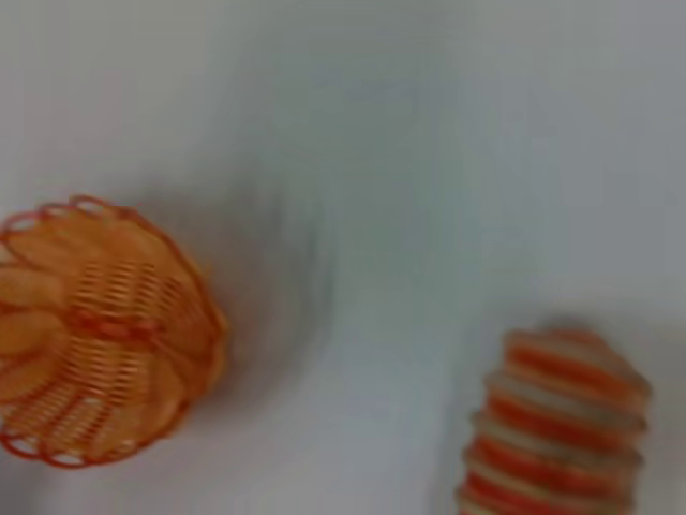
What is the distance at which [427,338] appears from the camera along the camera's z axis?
11.41 inches

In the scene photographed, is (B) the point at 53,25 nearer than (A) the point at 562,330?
No

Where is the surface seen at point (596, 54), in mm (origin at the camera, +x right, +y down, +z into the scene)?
(103, -86, 274)

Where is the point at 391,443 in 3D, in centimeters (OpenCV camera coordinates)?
(1.9, 8.2, 29.1)

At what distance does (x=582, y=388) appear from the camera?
9.05 inches

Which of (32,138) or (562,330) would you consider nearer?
(562,330)

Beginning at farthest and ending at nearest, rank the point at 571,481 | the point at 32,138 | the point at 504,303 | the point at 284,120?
1. the point at 32,138
2. the point at 284,120
3. the point at 504,303
4. the point at 571,481

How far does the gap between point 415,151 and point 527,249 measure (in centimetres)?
7.2

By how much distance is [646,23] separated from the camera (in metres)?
0.27

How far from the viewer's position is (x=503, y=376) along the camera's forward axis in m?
0.24

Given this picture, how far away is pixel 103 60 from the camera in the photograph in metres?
0.42

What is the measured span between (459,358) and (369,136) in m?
0.12

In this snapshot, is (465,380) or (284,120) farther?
(284,120)

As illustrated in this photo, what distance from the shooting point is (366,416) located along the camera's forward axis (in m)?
0.30

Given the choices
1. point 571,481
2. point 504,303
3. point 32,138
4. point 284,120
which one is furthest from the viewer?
point 32,138

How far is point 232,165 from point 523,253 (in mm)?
168

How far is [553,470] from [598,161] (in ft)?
0.41

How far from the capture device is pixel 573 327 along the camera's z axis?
0.26m

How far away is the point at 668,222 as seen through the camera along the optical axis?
25.2 centimetres

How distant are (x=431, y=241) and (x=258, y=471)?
0.14 m

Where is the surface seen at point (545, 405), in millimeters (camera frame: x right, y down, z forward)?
(69, 52, 231)

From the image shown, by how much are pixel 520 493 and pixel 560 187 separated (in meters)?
0.12

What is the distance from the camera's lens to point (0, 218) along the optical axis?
17.36 inches
